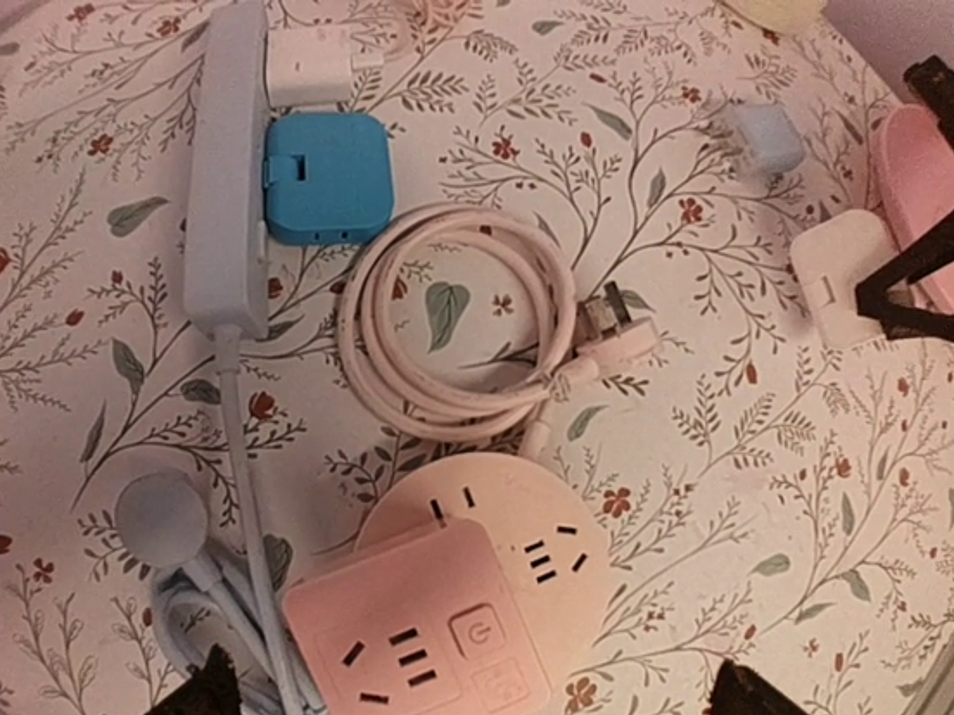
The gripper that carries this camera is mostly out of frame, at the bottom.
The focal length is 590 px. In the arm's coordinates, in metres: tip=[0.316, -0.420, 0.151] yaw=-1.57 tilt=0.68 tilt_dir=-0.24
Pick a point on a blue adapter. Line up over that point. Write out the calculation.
Blue adapter: pixel (327, 159)
Where the gripper would land: (437, 645)
Offset right in the image ≈ -0.043 m
Offset up in the image ≈ 0.190 m
Image right, in the arm's axes = (cos(yaw), sin(yaw)) = (cos(-1.57), sin(-1.57)) = (0.001, -1.000)
Image up, in the arm's axes = (-sin(yaw), cos(yaw)) = (1.000, 0.001)
Move = offset right * image right + offset up * image up = -0.043 * (0.001, -1.000) + 0.190 * (1.000, 0.001) = (0.190, 0.043) m
Target = tip + move = (0.316, -0.420) + (0.190, 0.043) = (0.506, -0.377) m
Distance to move = sqrt(0.190^2 + 0.043^2) = 0.195 m
Lined up before the move (within 0.02 m)? 0.195 >= 0.02, so no
